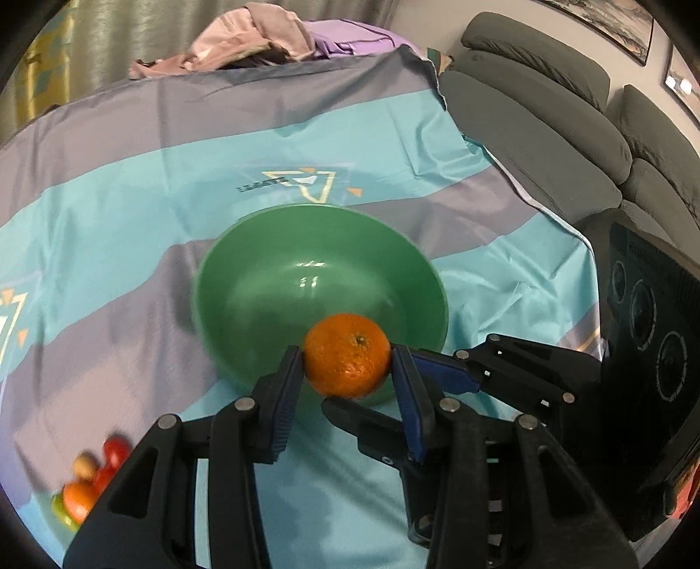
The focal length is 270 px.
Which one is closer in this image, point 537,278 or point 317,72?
point 317,72

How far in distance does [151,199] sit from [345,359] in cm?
39.7

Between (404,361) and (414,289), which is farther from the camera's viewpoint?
(414,289)

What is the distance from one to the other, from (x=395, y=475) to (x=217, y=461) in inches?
7.37

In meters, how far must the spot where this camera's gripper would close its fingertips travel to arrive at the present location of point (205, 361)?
0.129

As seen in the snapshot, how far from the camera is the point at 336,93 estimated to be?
1.405ft

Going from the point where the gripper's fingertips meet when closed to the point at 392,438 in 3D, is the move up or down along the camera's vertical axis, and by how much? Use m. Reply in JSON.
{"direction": "down", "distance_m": 0.021}

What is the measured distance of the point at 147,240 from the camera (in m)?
0.272

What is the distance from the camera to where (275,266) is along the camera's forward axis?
0.904 feet

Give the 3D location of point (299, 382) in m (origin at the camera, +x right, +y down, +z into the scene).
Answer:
(-0.021, 0.039, 0.103)

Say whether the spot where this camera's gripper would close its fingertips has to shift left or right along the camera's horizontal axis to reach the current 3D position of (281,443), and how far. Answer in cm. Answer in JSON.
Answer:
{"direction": "left", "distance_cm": 2.2}

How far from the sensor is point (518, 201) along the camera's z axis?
1.699 feet

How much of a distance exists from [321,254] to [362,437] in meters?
0.228

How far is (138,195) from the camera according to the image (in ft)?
0.967

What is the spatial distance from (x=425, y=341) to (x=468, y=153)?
527mm

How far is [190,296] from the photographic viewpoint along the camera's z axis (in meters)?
0.219

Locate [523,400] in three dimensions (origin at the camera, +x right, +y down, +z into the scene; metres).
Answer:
(0.083, 0.055, 0.101)

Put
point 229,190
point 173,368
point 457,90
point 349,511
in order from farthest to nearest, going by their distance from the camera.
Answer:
1. point 457,90
2. point 229,190
3. point 173,368
4. point 349,511

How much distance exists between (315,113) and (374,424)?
54.3 cm

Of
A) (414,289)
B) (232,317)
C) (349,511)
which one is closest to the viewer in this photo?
(349,511)

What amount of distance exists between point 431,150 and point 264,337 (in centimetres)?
51.7

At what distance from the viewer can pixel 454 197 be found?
1.753ft

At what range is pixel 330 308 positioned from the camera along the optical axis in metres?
0.282

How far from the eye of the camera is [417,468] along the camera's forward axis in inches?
2.79

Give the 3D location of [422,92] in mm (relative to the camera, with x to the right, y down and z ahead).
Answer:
(163, -443, 482)

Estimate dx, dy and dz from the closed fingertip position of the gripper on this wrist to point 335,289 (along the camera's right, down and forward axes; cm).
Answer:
(-1.6, -3.1, 16.5)

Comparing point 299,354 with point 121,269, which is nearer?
point 299,354
